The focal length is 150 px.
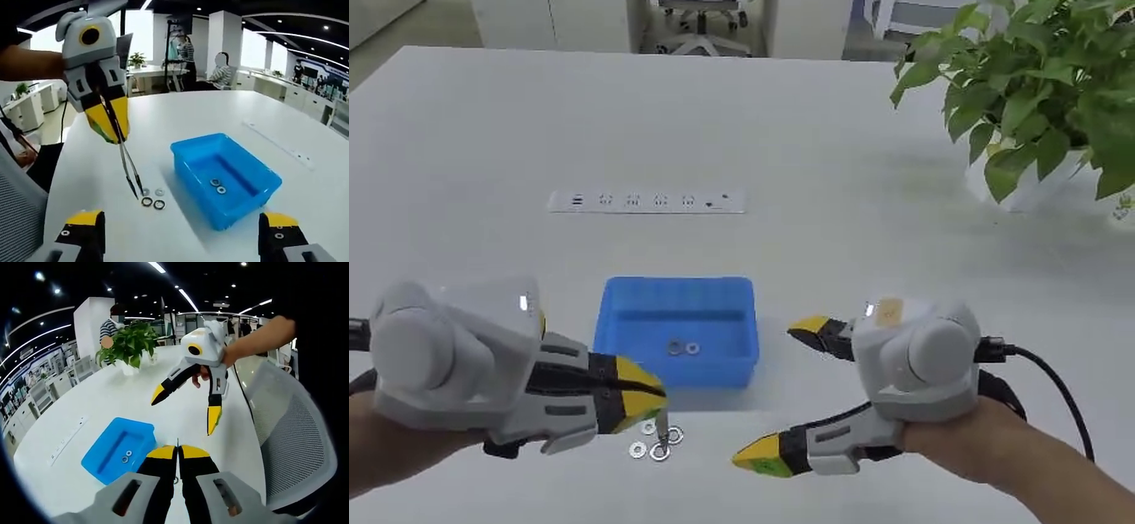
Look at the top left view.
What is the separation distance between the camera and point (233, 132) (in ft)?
1.419

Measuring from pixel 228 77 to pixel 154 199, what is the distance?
2336 millimetres

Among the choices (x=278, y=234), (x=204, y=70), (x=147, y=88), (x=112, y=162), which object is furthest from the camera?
(x=204, y=70)

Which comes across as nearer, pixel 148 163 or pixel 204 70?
pixel 148 163

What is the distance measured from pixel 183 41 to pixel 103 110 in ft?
6.716

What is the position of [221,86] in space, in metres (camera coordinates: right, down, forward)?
(0.712, -0.703, 2.212)

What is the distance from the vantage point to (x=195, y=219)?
191mm

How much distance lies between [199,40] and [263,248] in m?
4.796

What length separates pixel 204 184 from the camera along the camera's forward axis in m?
0.251

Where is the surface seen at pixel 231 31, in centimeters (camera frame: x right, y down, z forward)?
(153.1, -283.8, 342.6)

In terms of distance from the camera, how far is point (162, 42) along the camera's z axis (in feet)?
12.603

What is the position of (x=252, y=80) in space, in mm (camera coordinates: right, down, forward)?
(1592, -1074, 2762)

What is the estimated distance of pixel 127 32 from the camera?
3.381 metres

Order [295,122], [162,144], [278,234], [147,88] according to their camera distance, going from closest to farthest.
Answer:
[278,234], [162,144], [295,122], [147,88]

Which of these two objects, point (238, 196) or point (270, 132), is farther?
point (270, 132)

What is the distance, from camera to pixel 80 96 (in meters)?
0.150

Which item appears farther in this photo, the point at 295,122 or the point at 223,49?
the point at 223,49

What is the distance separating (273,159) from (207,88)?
2121 mm

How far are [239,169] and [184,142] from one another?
118 mm

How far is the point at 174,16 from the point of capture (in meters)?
1.595

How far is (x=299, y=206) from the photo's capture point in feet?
0.599

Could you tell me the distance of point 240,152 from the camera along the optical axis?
0.267m

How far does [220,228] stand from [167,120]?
0.379 m
